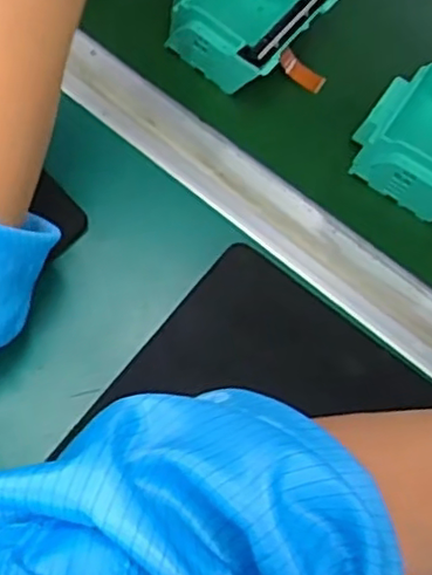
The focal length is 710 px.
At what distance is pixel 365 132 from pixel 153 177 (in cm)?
12.1

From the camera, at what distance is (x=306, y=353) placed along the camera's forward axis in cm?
37.3

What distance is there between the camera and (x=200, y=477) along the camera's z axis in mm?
253

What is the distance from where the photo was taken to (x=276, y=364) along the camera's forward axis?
368mm

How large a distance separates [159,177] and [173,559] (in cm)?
23.3

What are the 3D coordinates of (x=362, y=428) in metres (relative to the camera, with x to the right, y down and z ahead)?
(0.061, 0.059, 0.305)

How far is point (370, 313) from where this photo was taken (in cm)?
39.1

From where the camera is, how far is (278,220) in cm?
40.2

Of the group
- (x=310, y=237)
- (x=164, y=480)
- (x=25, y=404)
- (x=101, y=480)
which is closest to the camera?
(x=101, y=480)

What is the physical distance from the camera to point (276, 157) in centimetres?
43.1

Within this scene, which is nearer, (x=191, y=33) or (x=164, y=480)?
(x=164, y=480)

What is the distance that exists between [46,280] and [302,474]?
0.629 feet

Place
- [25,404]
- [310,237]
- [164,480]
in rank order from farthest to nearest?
[310,237], [25,404], [164,480]

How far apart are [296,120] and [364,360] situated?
0.503 feet

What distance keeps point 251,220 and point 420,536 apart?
18.4 centimetres

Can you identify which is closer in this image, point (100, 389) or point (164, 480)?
point (164, 480)

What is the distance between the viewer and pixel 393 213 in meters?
0.421

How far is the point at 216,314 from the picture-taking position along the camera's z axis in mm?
372

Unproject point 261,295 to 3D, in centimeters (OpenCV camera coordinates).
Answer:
(2.3, 0.4, 37.6)

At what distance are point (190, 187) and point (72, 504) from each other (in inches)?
8.50

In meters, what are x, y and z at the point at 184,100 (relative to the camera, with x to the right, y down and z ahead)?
(-0.020, -0.116, 0.442)

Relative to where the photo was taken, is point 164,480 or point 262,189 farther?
point 262,189

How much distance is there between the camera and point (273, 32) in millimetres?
411
